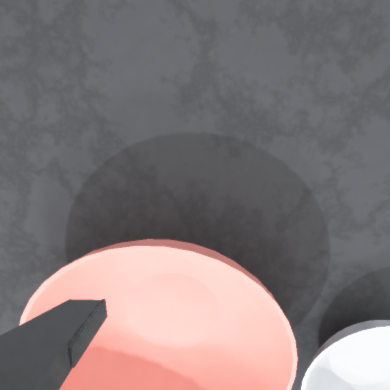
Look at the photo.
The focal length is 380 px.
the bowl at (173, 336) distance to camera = 32.2cm
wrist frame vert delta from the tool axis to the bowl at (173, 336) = Down 14.7cm
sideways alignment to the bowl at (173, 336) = Left 6.7cm
